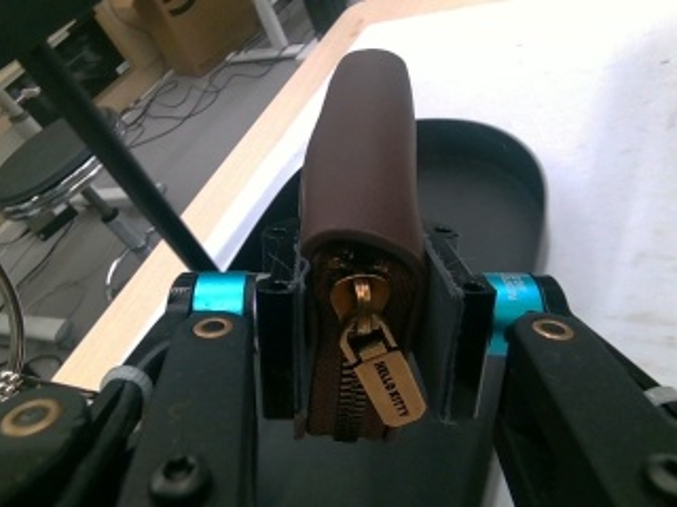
**Question:** Can you tell how far the surface at (43, 81) is from the camera in millimeters? Tell me briefly.
**Answer:** Estimated at 145 millimeters.

**Question:** So how far away from us is the surface at (119, 110) in this picture in millimeters? Tell me briefly.
**Answer:** 2398 millimeters or so.

**Question:** How far apart are the surface at (119, 110) and the surface at (43, 81) in real space, point to point in millimeters? Tell me briefly.
**Answer:** roughly 2597 millimeters

